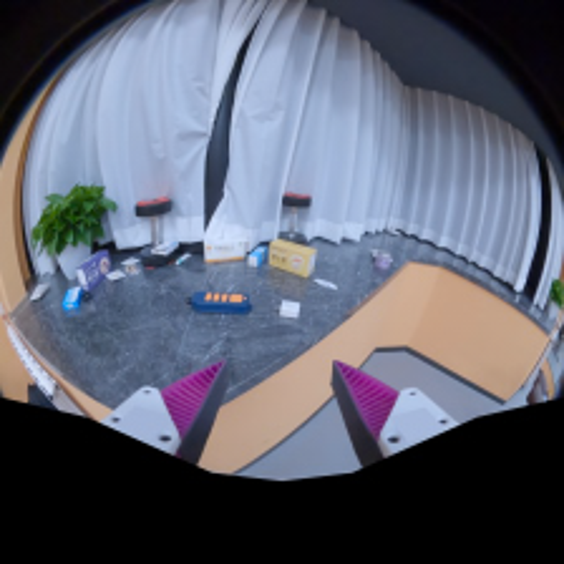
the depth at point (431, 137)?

About 1.268 metres

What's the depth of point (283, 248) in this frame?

About 0.838 metres

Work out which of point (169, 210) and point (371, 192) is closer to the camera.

Point (169, 210)

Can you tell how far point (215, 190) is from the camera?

About 0.828 metres

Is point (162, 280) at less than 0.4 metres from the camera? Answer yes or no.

No

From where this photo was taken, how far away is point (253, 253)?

About 0.899 metres

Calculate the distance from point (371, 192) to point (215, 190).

About 0.982 metres

